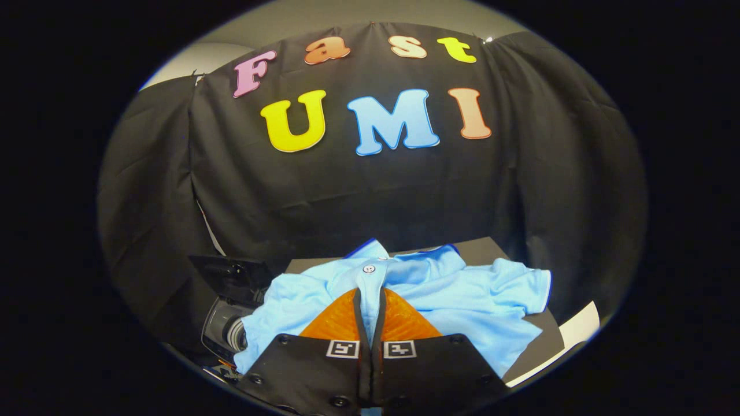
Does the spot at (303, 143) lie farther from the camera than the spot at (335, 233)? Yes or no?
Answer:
no
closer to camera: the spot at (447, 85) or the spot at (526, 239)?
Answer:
Comparing the spot at (447, 85) and the spot at (526, 239), the smaller distance from the camera belongs to the spot at (447, 85).
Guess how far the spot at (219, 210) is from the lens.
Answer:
Along the camera's viewing axis, the spot at (219, 210) is 0.728 m out.
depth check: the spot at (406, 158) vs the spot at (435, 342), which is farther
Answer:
Measured from the camera, the farther of the spot at (406, 158) and the spot at (435, 342) is the spot at (406, 158).
